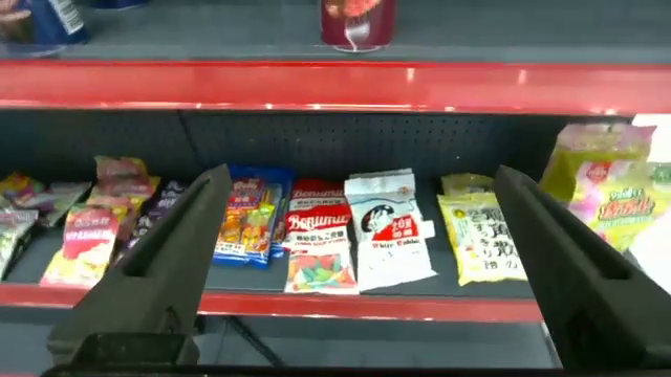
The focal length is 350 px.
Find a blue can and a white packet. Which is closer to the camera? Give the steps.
Blue can: pixel (40, 22), depth ≈ 28.6 cm
White packet: pixel (394, 261), depth ≈ 60.3 cm
Depths: 28.6 < 60.3
Closer: blue can
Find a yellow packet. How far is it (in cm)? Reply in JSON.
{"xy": [480, 240], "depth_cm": 63.1}
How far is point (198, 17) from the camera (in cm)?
36.6
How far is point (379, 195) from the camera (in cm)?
67.5
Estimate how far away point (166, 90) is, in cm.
29.5
